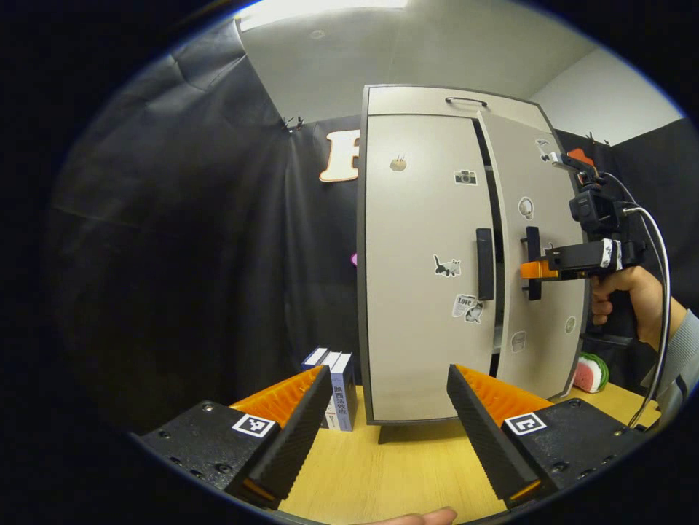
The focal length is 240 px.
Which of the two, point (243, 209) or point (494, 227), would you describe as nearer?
point (494, 227)

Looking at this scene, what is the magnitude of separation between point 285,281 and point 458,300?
714 millimetres

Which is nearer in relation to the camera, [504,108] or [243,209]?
[504,108]

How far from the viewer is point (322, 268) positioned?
0.91 metres

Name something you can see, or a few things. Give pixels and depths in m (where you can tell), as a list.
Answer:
- shoe cabinet [432, 256]: 0.405 m
- watermelon-slice toy [589, 373]
- wooden tabletop [397, 474]

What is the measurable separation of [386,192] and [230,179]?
461 mm

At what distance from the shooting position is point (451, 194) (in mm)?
403

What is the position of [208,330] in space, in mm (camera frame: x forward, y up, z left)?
(499, -191, 371)

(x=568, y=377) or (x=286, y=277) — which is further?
(x=286, y=277)

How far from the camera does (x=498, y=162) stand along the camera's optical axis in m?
0.33

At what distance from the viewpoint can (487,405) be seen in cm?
7.6

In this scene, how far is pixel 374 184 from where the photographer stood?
430mm

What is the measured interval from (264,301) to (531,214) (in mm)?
836

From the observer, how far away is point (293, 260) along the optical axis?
933 mm

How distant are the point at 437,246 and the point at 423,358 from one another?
0.25 meters

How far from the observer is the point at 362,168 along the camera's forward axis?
0.43 meters

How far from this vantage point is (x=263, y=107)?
0.65 metres

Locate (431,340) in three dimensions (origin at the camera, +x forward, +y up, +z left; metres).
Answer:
(0.403, -0.170, -0.152)
